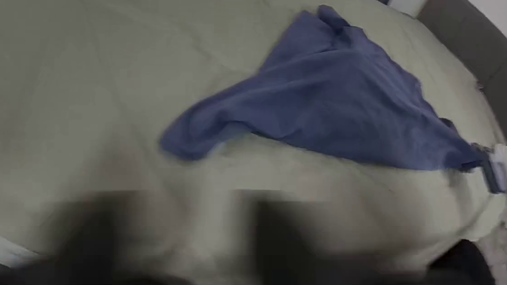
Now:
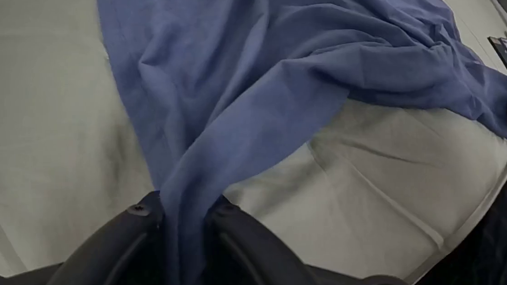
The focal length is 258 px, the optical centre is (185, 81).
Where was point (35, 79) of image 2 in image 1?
[173, 61]
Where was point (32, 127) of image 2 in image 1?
[172, 88]
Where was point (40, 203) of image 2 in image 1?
[174, 132]
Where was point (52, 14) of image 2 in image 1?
[181, 23]
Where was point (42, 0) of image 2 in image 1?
[170, 10]
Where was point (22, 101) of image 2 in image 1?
[164, 71]
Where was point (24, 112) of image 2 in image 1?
[166, 77]
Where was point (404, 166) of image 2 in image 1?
[377, 185]
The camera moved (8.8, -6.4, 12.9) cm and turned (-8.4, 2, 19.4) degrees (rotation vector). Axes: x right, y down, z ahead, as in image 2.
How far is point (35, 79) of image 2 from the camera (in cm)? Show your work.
Same point in image 1: (173, 61)
Lens distortion: too large to triangulate
Estimated depth ≈ 20.3 cm
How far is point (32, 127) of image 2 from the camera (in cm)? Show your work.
Same point in image 1: (172, 88)
Lens distortion: too large to triangulate
Estimated depth ≈ 17.5 cm
